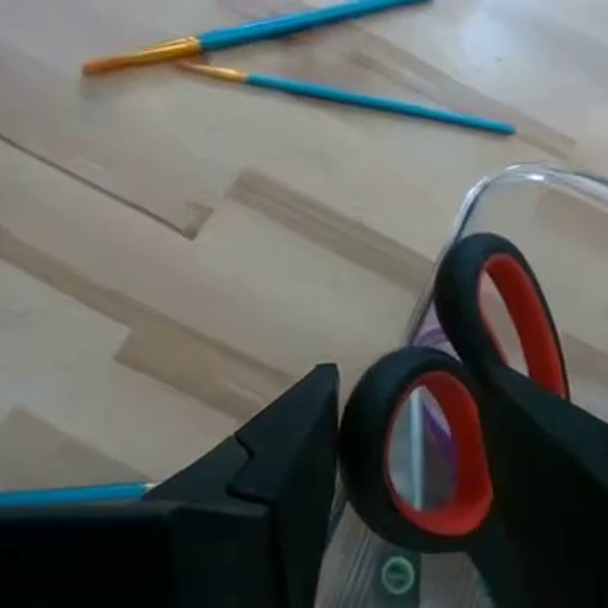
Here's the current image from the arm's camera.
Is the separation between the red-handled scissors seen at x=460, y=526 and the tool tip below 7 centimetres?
Yes.
